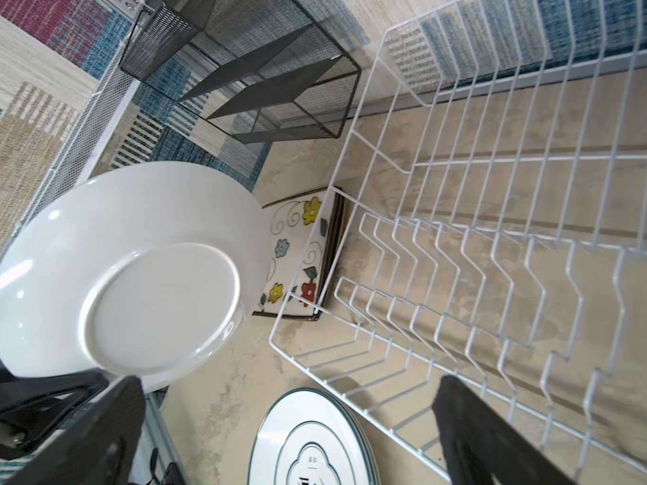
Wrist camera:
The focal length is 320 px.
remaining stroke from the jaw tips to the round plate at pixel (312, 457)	177 mm
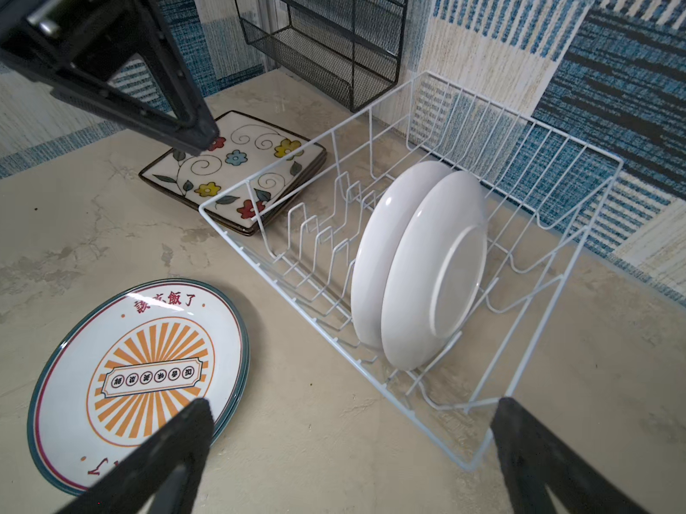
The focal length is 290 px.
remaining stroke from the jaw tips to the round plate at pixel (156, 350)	189 mm
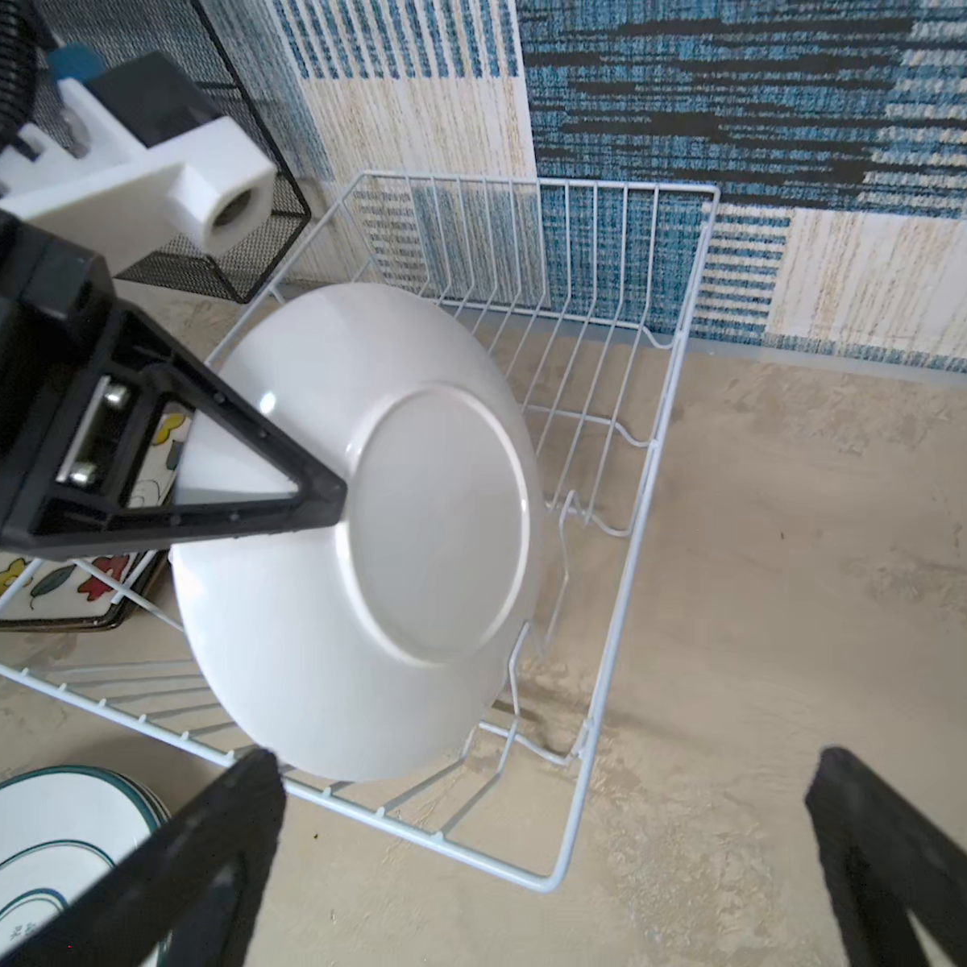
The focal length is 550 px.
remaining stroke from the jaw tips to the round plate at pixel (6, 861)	131 mm
